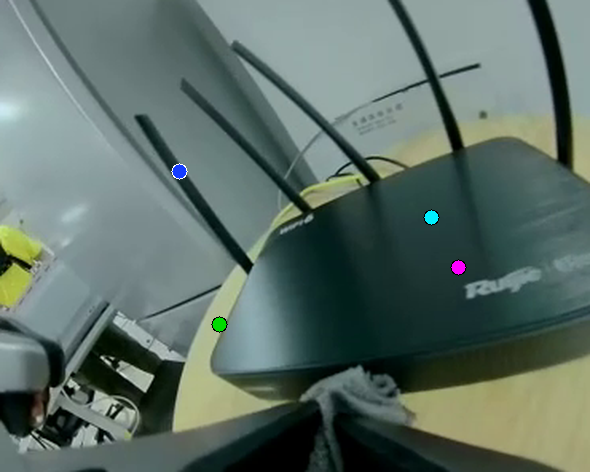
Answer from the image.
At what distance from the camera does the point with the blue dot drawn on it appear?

Around 21.0 cm

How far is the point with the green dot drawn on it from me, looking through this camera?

Around 27.2 cm

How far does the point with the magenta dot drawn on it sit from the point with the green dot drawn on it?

Around 26.1 cm

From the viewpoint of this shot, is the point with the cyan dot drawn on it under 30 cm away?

Yes

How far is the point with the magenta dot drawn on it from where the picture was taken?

Around 9.2 cm

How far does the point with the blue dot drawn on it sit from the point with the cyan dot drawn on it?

Around 20.4 cm

